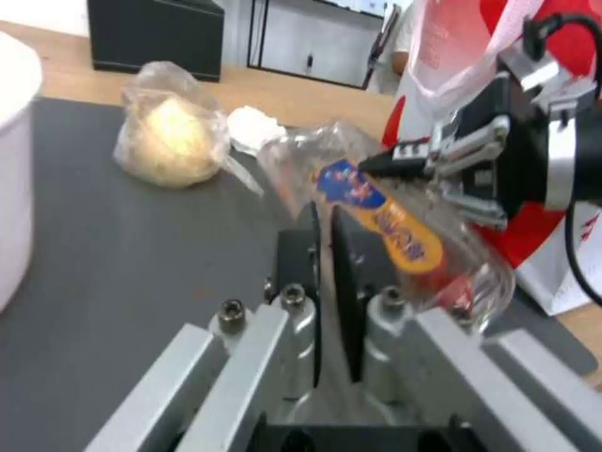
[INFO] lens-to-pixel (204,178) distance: 30 cm
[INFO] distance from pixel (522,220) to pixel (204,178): 31 cm
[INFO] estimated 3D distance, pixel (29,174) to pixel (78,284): 6 cm
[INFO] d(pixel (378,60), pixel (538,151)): 244 cm
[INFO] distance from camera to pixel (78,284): 20 cm
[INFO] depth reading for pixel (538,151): 19 cm
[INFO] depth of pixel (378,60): 239 cm
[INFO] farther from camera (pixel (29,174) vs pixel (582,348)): pixel (582,348)
